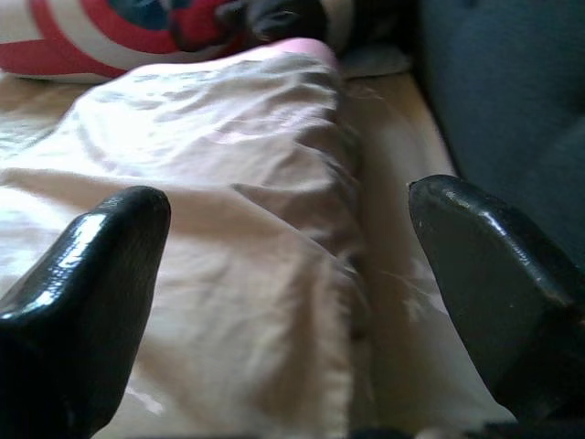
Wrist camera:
From where the camera sits, does the spot at (133, 75) lie nearer than the spot at (428, 252)?
=> no
What's the distance between the spot at (286, 256) and the spot at (285, 145)?
=> 127 mm
Does the spot at (156, 371) appear closer to the camera than the spot at (286, 256) in this picture?
=> yes
I want the one farther from the camera, the spot at (230, 301) or the spot at (537, 25).
=> the spot at (537, 25)
Depth estimate for the spot at (285, 145), please.
=> 305 mm
